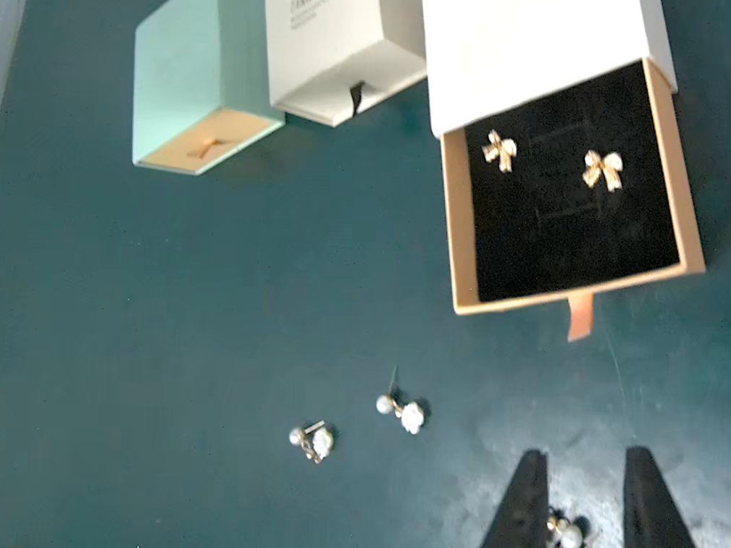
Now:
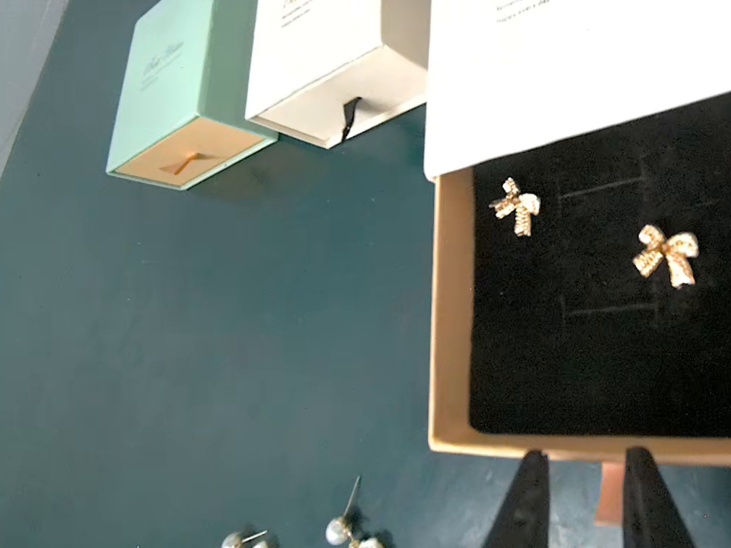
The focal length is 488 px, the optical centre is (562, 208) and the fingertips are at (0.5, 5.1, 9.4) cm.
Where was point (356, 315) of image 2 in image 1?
[376, 252]
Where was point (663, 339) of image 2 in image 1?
[604, 224]
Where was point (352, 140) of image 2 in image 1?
[359, 116]
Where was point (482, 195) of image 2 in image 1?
[473, 146]
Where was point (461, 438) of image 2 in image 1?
[476, 304]
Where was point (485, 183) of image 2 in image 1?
[474, 137]
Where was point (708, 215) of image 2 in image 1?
[627, 142]
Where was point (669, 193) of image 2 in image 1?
[602, 130]
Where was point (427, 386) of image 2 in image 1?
[448, 277]
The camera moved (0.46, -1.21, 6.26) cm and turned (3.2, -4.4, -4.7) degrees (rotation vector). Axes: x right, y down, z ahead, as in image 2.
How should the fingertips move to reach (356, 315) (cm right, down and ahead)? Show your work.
Match in image 1: (376, 252)
Lens distortion: small
With the camera's turn undone = (376, 252) rotated by (-3.2, 4.4, 4.7) degrees = (413, 265)
Shift in x = 413 − 356 = 57 px
Pixels from centre = 413 − 562 = -149 px
Depth = (focal length × move right − pixels from centre × move ahead) / shift = (488 × 0.46 − (-149) × 6.26) / 57 = (224.48 − (-932.74)) / 57 = 1157.22 / 57 = 20.3 cm
Right of the camera ≈ -8.6 cm
Down from the camera ≈ 4.2 cm
Offset = (right, down, depth) − fingertips = (-8.6, 4.2, 20.3) − (0.5, 5.1, 9.4) = (-9.1, -0.9, 10.9) cm
Between the fingers? no
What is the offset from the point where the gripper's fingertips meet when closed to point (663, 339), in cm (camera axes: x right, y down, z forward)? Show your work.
Match in image 1: (604, 224)
Lens distortion: small, but non-square pixels can throw off triangulation
Depth by eye ≈ 11.5 cm
Right of the camera ≈ 2.4 cm
Down from the camera ≈ 2.9 cm
Offset = (right, down, depth) − fingertips = (2.4, 2.9, 11.5) − (0.5, 5.1, 9.4) = (1.9, -2.2, 2.1) cm
Between the fingers? no
